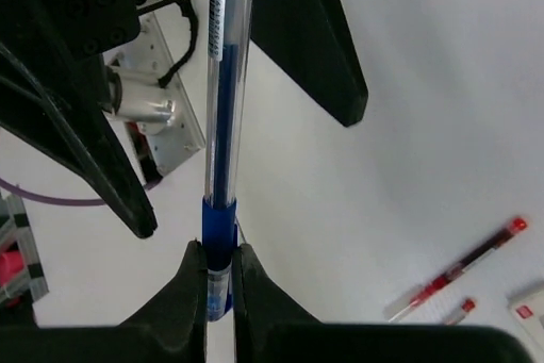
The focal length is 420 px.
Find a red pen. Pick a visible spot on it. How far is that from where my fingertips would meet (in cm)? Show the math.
Where the fingertips would meet: pixel (222, 250), depth ≈ 14.9 cm
Red pen: pixel (400, 307), depth ≈ 37.6 cm
Forward = object depth − fingertip depth = 37.6 − 14.9 = 22.7 cm
Right of the fingertips ≈ 15.6 cm
Down from the fingertips ≈ 8.5 cm
Straight-line distance = √(forward² + right² + down²) = √(22.7² + 15.6² + 8.5²) = 28.8 cm
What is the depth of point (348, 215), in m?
0.401
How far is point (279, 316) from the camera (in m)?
0.083
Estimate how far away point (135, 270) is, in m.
0.626
